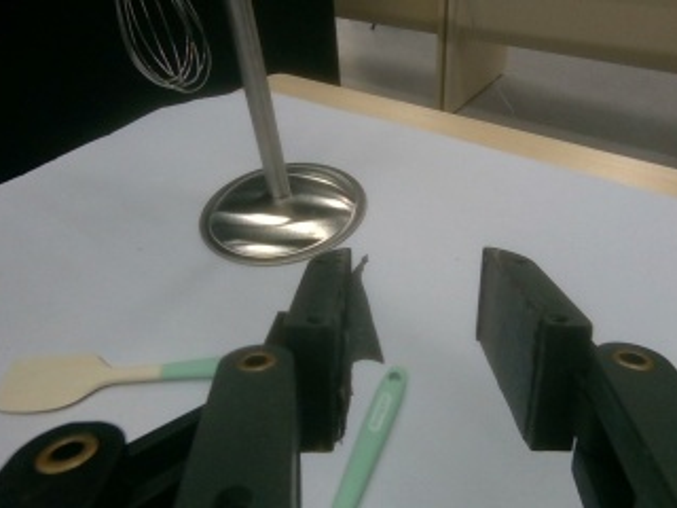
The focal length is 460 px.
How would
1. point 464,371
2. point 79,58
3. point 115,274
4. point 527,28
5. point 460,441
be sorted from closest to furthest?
point 460,441, point 464,371, point 115,274, point 79,58, point 527,28

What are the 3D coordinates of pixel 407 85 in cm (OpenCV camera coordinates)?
(33.7, -81.7, 221.0)

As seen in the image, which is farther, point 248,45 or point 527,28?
point 527,28

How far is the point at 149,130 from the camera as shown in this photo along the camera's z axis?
55.4cm

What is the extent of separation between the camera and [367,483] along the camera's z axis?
0.775 feet

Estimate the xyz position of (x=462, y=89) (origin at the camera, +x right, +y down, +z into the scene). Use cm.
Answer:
(54.0, -71.3, 195.8)

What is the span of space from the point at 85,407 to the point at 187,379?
0.060 meters

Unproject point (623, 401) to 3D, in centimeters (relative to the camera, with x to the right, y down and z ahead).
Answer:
(3.7, 1.9, 5.7)

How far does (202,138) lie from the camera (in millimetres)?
527

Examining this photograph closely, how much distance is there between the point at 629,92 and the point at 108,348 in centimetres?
236.6

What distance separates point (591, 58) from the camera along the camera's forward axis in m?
1.459

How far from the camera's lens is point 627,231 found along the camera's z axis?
354 millimetres

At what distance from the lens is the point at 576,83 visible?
2.086 metres

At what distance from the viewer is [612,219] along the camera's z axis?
36.7 cm

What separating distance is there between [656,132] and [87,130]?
1.966m

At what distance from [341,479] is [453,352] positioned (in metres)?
0.103

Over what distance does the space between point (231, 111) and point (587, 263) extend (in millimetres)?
438

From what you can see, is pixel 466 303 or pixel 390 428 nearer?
pixel 390 428

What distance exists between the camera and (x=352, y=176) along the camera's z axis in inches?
17.38

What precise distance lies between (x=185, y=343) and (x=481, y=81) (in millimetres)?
2085

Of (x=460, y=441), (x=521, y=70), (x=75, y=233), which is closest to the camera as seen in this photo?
(x=460, y=441)

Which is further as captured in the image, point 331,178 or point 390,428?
point 331,178

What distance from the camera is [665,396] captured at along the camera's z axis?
0.187ft
